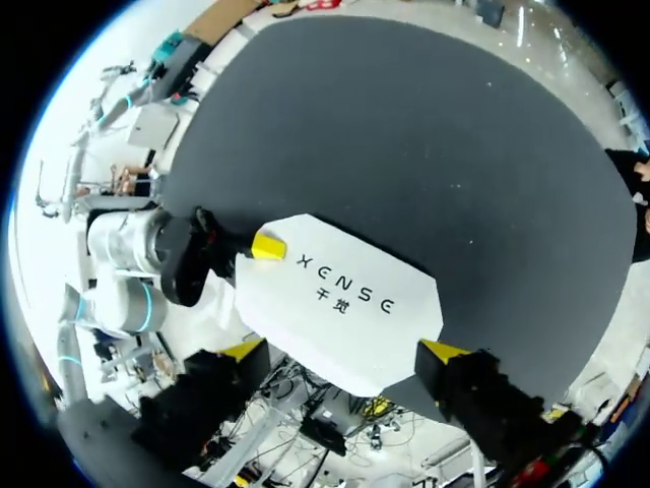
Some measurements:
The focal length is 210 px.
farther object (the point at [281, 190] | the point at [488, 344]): The point at [281, 190]
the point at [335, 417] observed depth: 87.3 centimetres
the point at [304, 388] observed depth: 110.9 centimetres
